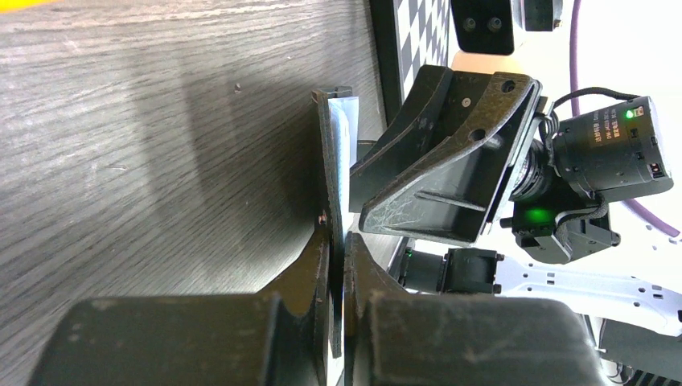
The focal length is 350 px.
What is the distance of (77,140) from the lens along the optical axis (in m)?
0.091

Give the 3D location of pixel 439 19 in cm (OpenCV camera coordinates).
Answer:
(13.4, -23.7, 46.9)

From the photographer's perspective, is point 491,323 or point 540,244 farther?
point 540,244

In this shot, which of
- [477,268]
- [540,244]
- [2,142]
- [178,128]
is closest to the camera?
[2,142]

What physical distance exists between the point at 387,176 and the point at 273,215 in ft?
0.236

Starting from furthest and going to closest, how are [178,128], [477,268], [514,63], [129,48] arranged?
[477,268]
[514,63]
[178,128]
[129,48]

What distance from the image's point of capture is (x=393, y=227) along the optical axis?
182 mm

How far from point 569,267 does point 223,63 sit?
1.554 ft

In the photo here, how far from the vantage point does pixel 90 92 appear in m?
0.092

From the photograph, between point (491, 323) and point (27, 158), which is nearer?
point (491, 323)

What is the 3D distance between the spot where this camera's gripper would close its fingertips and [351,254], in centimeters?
4.0

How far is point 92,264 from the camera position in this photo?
0.326ft

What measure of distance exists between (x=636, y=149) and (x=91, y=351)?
10.99 inches

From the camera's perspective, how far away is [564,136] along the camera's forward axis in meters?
0.243

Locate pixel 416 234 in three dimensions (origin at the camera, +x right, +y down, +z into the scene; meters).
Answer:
(0.041, 0.022, 0.190)

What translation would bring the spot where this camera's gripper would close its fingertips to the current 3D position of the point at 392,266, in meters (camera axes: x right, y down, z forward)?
(0.080, 0.089, 0.365)

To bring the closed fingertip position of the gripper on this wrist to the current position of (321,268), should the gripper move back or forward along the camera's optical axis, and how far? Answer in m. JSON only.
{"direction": "back", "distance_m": 0.049}

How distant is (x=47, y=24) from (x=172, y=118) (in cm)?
4.1

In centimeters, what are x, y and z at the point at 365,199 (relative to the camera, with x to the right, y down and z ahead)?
(1.4, 0.3, 20.4)

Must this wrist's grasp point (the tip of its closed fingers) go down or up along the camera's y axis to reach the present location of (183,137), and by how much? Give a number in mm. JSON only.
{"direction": "up", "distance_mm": 38}

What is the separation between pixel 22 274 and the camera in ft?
0.274

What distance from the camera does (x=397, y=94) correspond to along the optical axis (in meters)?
0.332

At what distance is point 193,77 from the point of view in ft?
0.406

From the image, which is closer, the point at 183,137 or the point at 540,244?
the point at 183,137

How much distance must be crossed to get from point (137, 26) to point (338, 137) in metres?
0.069

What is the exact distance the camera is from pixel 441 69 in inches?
8.66

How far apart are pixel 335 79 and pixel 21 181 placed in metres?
0.187
